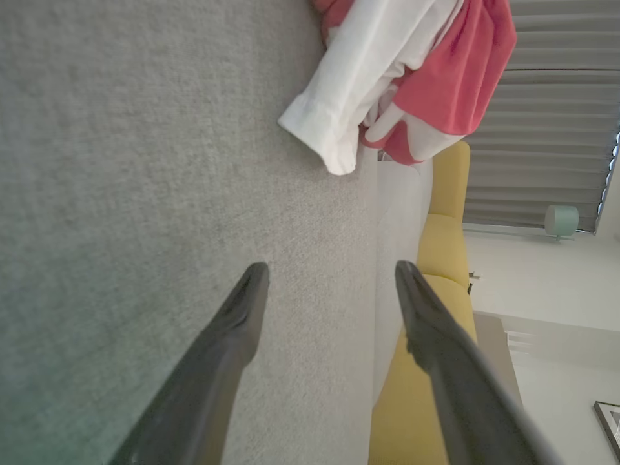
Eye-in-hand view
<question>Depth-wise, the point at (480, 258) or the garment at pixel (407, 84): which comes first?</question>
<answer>The garment at pixel (407, 84)</answer>
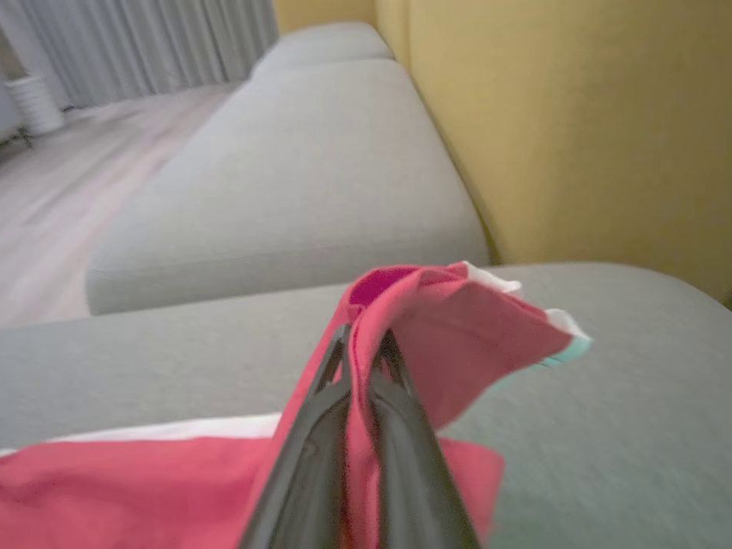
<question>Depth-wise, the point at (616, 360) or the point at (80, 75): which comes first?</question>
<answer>The point at (616, 360)</answer>
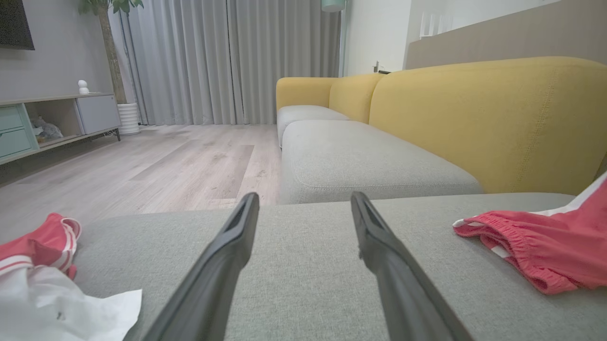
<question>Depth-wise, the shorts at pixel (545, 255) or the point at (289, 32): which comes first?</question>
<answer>The shorts at pixel (545, 255)</answer>
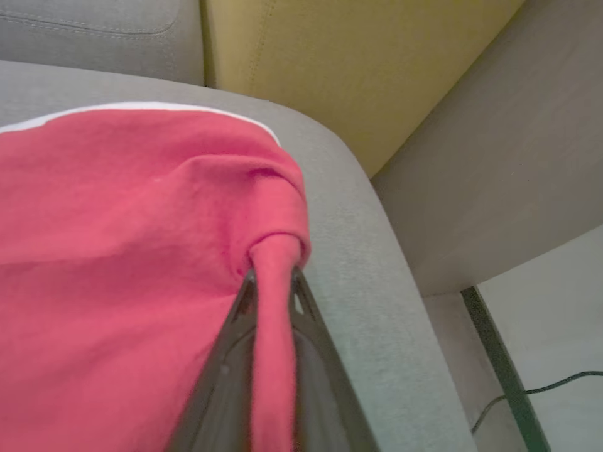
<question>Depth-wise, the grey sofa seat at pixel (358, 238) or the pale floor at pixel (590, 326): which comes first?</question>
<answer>The grey sofa seat</answer>
